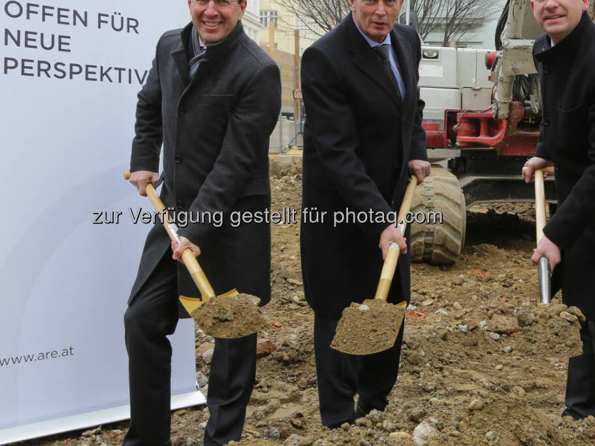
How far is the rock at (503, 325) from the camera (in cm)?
522.7
